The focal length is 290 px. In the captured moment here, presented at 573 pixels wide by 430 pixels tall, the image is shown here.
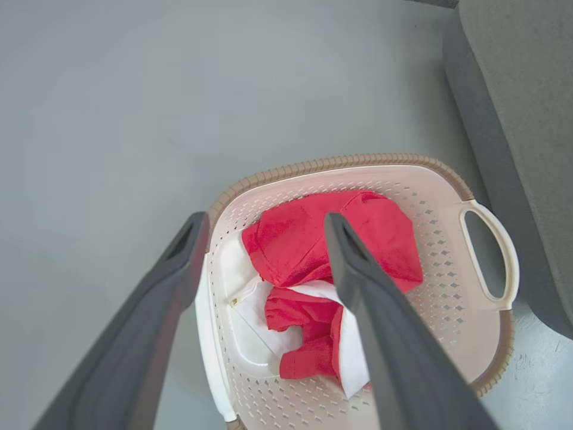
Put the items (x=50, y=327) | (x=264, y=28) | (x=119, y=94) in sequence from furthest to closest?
(x=264, y=28)
(x=119, y=94)
(x=50, y=327)

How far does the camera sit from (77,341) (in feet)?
0.913

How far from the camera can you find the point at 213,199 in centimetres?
36.0

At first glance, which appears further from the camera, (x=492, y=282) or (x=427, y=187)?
(x=492, y=282)

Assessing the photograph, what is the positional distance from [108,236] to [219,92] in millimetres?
235

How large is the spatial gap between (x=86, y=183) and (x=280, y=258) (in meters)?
0.238

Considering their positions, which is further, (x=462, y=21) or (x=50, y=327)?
(x=462, y=21)

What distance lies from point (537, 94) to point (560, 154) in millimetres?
77

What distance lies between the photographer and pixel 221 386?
0.676ft

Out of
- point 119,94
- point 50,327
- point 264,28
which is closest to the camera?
point 50,327

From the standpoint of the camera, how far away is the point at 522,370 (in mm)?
458

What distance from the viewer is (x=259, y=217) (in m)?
0.297

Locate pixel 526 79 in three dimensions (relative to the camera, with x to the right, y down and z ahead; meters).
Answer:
(0.289, -0.164, 0.363)

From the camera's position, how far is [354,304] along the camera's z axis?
0.283 feet

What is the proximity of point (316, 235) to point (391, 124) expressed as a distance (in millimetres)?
307

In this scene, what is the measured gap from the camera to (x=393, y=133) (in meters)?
0.484

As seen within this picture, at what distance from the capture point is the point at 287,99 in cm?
42.8

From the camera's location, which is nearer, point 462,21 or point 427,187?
point 427,187

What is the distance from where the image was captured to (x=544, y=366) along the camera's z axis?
1.546 feet

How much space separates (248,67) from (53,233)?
1.087 ft

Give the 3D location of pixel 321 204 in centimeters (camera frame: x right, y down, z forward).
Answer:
(3.3, -1.0, 28.5)

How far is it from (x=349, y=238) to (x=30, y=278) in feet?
1.113

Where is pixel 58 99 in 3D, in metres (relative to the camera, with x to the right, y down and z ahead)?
(-0.272, -0.139, 0.315)
